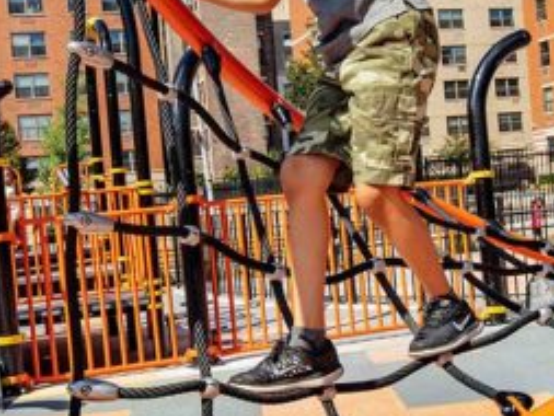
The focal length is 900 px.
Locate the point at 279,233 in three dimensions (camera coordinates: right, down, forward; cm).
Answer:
(3, 23, 848)

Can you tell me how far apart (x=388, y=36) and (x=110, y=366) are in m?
4.43

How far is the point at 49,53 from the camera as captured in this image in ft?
175

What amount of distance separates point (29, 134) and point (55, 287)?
4631 centimetres

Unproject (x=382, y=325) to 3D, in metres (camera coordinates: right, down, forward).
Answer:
(0.87, 0.96, 7.36)

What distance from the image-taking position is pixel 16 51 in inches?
2098

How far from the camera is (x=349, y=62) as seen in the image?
8.41 ft

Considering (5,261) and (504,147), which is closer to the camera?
(5,261)

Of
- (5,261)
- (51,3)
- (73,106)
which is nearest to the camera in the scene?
(73,106)

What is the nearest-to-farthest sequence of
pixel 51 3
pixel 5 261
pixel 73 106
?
pixel 73 106
pixel 5 261
pixel 51 3

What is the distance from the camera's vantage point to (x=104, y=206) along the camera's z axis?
27.7 feet

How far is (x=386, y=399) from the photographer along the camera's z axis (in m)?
4.65

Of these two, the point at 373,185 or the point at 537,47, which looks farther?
the point at 537,47

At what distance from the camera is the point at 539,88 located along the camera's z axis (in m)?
53.9

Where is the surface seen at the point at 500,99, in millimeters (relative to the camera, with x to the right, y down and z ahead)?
(14271, -6922, 56521)

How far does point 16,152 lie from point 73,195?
51363 mm

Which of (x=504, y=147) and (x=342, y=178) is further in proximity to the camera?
(x=504, y=147)

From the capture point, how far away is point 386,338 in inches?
275

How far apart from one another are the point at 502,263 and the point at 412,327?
4516mm

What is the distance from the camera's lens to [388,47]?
2525mm

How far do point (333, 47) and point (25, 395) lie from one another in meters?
3.96

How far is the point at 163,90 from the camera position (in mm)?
2479

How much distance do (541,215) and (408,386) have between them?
1522cm
